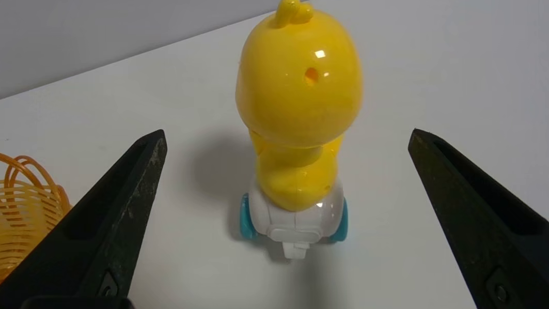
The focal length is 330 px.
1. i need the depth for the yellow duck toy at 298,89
About 0.115 m from the camera.
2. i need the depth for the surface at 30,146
About 0.240 m from the camera.
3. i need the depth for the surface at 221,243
About 0.200 m from the camera.
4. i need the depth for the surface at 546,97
About 0.266 m from the camera.
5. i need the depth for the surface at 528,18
About 0.325 m from the camera.
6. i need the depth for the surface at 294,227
About 0.170 m from the camera.
